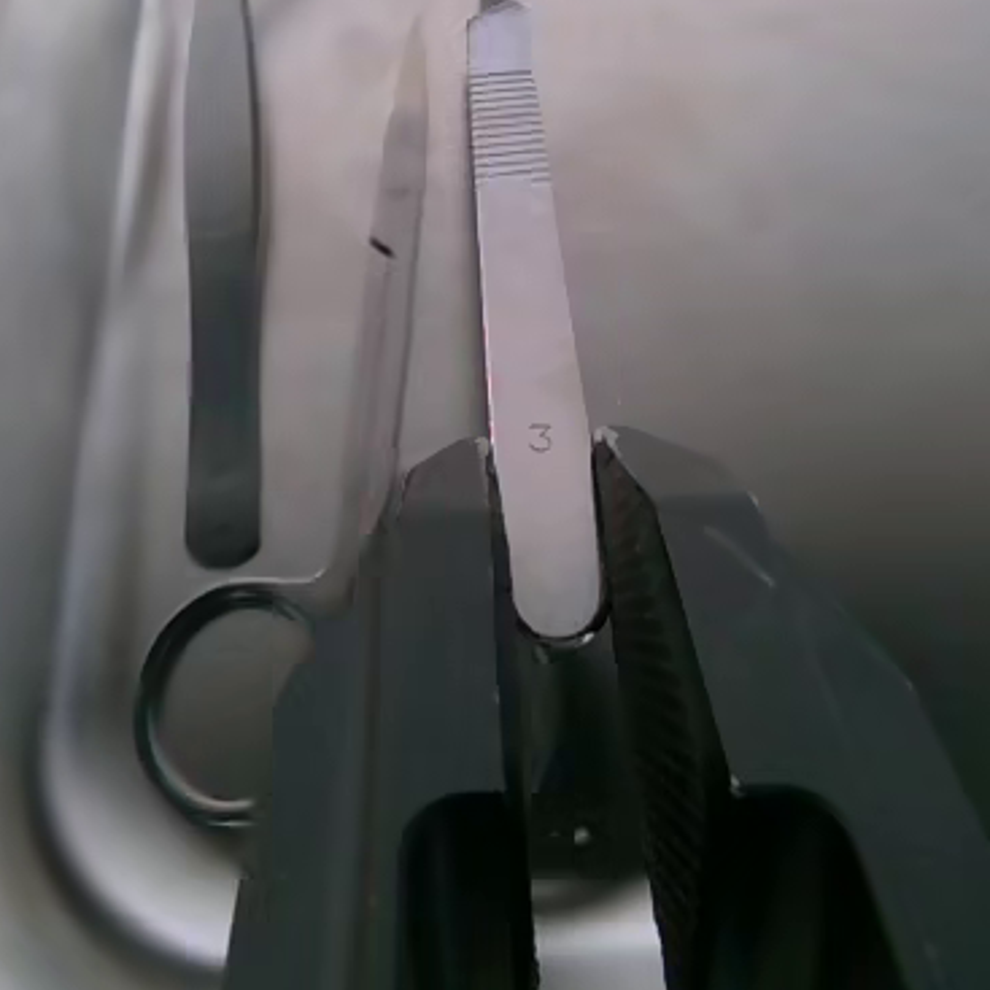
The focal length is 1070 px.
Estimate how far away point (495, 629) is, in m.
0.068
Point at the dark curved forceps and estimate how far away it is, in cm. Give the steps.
Position in the image: (219, 257)
Edge pixels: (184, 188), (262, 192)
Span in the image = sqrt((262 - 184)^2 + (192 - 188)^2) = 78 px
Actual span: about 1.0 cm
Distance from the camera = focal length * actual span / span in the image = 1070 * 1.0 / 78 = 13.7 cm
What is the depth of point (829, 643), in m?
0.066
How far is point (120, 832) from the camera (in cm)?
10.1
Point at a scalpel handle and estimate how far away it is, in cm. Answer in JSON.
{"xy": [516, 295], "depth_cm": 10.8}
